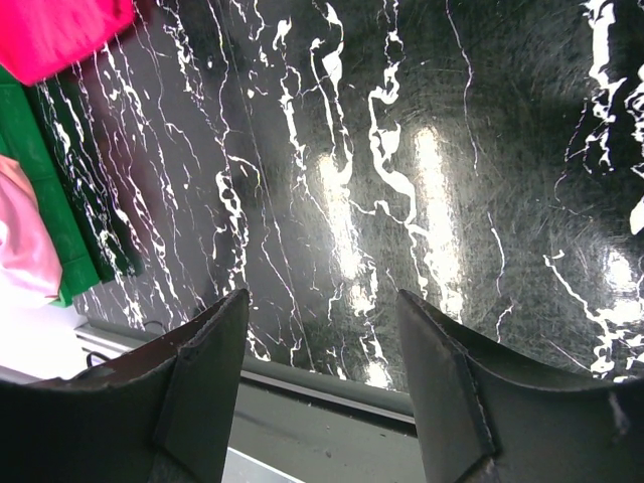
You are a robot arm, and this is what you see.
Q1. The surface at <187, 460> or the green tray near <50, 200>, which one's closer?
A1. the surface at <187, 460>

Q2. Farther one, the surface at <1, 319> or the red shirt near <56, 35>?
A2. the surface at <1, 319>

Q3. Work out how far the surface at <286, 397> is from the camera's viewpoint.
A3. 42.4 cm

